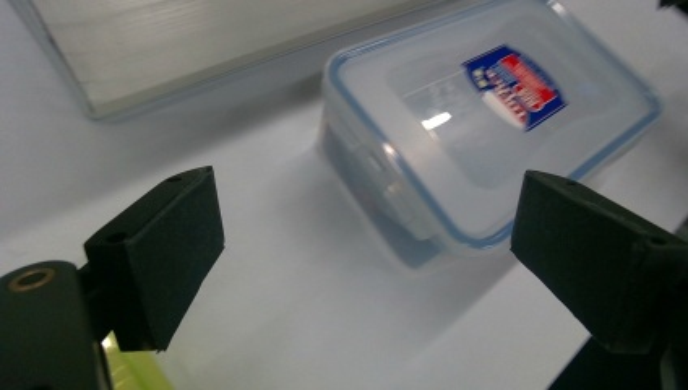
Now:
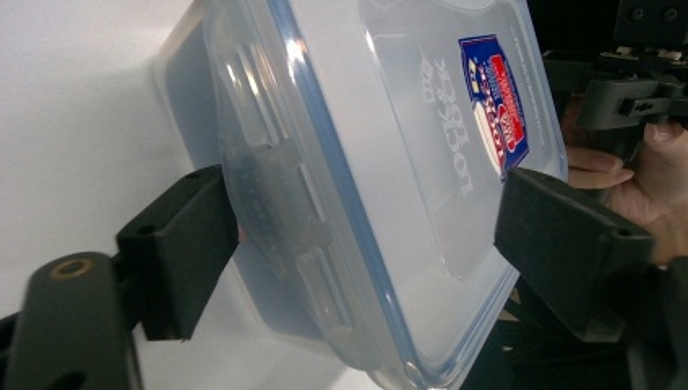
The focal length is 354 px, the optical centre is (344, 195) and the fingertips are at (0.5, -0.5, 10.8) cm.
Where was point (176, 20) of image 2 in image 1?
[320, 121]
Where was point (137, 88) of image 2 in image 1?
[311, 156]
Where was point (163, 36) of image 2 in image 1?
[316, 131]
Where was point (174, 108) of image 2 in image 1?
[328, 157]
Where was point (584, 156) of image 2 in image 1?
out of view
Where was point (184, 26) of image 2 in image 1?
[322, 124]
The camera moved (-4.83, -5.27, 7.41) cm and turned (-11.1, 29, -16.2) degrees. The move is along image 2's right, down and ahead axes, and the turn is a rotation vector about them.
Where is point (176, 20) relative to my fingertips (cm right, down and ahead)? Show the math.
In image 1: (320, 121)
Lens distortion: small, but there's too little parallax to triangulate reliably
Depth ≈ 12.2 cm
Right of the camera = (x - centre x) × depth / focal length = (176 - 344) × 12.2 / 354 = -5.8 cm
Down from the camera = (y - centre y) × depth / focal length = (20 - 195) × 12.2 / 354 = -6.0 cm
From the fingertips = (right, down, depth) - fingertips = (-5.8, -6.0, 12.2) - (0.5, -0.5, 10.8) = (-6.3, -5.5, 1.4) cm
If I closed now, would that point be between the fingertips? no
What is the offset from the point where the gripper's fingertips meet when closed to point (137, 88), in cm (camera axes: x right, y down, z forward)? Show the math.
In image 1: (311, 156)
Lens distortion: small
With the camera's turn undone = (311, 156) rotated by (11.1, -29, 16.2) degrees = (126, 29)
Parallax in y = 29 - 88 = -59 px
Pixels from centre = 29 - 195 = -166 px
Depth = (focal length × move down - pixels from centre × move ahead) / parallax = (354 × (-5.27) - (-166) × 7.41) / (-59) = (-1865.58 - (-1230.06)) / (-59) = -635.52 / (-59) = 10.8 cm
Right of the camera = (x - centre x) × depth / focal length = (137 - 344) × 10.8 / 354 = -6.3 cm
Down from the camera = (y - centre y) × depth / focal length = (88 - 195) × 10.8 / 354 = -3.3 cm
From the fingertips = (right, down, depth) - fingertips = (-6.3, -3.3, 10.8) - (0.5, -0.5, 10.8) = (-6.8, -2.8, 0.0) cm
If I closed now, would that point be between the fingertips? no
